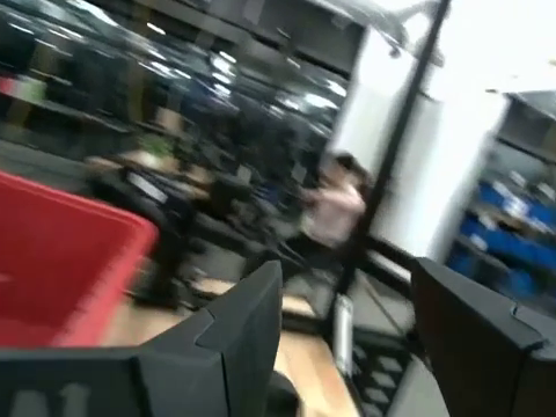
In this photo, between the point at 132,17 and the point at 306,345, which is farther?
the point at 132,17

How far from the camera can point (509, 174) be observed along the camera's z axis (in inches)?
162.57

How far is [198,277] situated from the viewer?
94.0 centimetres

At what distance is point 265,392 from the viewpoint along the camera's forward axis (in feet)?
0.276

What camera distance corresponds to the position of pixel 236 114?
3.827 metres

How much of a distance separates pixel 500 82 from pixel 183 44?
3082 millimetres

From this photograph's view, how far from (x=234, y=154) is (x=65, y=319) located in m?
3.318

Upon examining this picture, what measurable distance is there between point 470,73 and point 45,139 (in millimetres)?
4188

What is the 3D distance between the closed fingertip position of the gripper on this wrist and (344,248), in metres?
0.789

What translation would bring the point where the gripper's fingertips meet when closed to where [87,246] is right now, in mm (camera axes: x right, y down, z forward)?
(-298, 35, 468)

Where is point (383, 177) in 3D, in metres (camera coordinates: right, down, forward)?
(0.250, -0.072, 0.865)

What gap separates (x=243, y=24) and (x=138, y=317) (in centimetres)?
362.6

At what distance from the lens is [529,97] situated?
12.677 feet

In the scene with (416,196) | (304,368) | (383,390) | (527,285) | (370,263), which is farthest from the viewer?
(527,285)

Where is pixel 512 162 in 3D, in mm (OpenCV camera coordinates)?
(2742, -537, 4112)

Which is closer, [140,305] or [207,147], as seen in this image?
[140,305]

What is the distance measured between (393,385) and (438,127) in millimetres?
3183

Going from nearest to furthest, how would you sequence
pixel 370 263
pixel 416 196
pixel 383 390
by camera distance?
1. pixel 383 390
2. pixel 370 263
3. pixel 416 196

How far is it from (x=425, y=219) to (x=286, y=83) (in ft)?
6.358

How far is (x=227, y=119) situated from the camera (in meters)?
3.829

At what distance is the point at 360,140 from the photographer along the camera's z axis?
11.184 feet

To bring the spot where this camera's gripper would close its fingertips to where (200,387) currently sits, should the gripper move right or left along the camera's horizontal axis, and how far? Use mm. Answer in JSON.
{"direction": "left", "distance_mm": 31}

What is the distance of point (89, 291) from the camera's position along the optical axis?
589 millimetres

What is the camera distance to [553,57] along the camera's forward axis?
2800mm

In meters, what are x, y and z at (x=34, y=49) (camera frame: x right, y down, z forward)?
(-2.340, -1.538, 3.869)

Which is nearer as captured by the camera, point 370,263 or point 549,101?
point 370,263

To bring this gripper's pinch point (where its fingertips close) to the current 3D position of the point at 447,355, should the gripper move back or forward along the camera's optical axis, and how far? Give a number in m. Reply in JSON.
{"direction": "back", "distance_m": 0.028}
